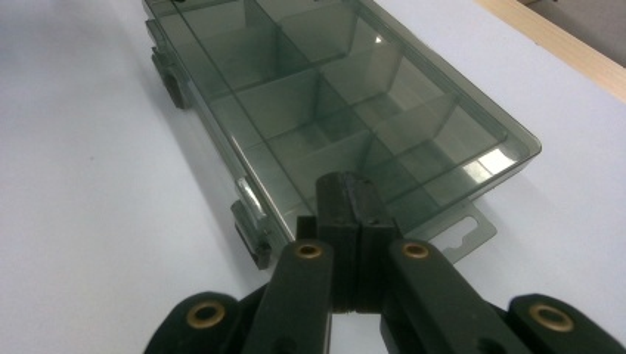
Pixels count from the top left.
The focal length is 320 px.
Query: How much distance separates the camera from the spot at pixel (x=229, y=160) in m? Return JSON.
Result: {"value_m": 0.148}
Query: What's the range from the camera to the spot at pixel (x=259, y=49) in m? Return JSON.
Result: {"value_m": 0.200}
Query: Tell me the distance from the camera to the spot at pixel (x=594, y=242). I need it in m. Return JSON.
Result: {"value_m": 0.181}
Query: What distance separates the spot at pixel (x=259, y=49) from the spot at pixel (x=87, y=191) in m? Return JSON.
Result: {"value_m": 0.127}
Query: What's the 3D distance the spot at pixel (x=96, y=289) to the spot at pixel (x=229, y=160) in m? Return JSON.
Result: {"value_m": 0.083}
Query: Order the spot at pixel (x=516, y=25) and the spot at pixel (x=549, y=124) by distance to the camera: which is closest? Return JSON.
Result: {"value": "spot at pixel (x=549, y=124)"}
